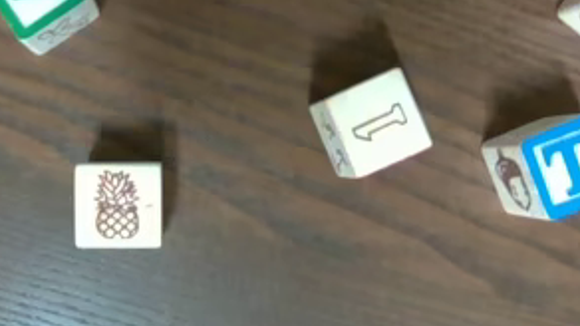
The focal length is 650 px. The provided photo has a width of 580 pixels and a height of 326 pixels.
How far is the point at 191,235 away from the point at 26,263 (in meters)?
0.07

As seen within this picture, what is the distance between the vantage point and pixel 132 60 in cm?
25.0

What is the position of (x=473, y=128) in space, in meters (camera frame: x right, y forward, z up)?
(0.071, 0.274, 0.014)

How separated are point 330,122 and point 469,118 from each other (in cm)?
6.8

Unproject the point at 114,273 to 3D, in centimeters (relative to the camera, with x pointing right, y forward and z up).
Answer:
(-7.0, 24.8, -4.4)

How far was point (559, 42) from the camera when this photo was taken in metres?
0.28

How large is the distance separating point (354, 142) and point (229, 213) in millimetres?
58

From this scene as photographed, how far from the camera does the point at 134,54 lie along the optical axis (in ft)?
0.82

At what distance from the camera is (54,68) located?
0.24m

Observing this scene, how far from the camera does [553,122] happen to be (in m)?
0.25

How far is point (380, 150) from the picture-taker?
23.5 centimetres

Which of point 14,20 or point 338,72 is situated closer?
point 14,20

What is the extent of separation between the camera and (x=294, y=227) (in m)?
0.26

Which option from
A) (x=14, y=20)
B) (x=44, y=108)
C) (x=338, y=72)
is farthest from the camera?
(x=338, y=72)

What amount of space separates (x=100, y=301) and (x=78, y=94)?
0.08 metres

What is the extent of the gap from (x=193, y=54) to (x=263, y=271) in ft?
0.30

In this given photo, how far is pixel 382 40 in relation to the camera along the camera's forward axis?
0.27 m

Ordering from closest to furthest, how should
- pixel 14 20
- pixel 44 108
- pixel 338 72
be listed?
pixel 14 20
pixel 44 108
pixel 338 72

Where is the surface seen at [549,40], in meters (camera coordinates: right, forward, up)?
(0.101, 0.280, 0.048)

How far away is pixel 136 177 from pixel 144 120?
3.8 centimetres

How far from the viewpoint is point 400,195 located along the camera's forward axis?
269 mm

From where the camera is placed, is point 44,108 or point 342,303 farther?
point 342,303
